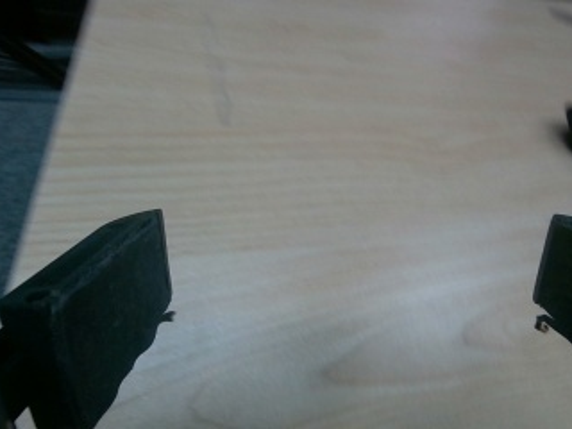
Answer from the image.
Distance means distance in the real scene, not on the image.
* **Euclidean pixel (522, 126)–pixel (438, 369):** 0.210 meters
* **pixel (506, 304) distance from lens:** 0.154 meters
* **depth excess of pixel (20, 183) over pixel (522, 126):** 0.772 meters
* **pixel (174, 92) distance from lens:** 0.231 meters
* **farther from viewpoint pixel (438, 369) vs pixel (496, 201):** Pixel (496, 201)
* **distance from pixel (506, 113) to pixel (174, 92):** 0.231 meters
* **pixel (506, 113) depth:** 0.273 meters
